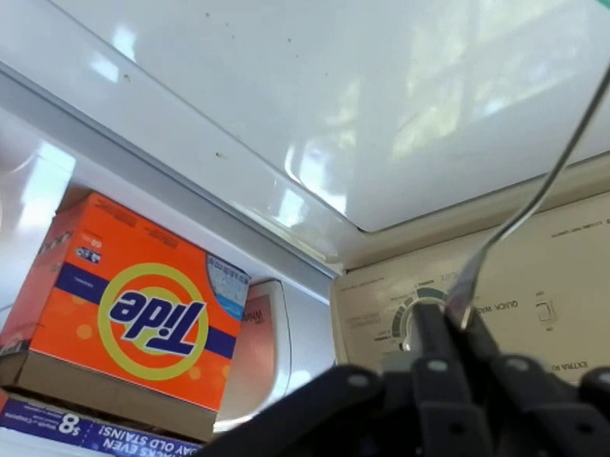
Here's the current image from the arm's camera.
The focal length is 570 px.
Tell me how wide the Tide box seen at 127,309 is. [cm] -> roughly 24.1 centimeters
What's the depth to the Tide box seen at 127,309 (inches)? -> 24.0 inches from the camera.
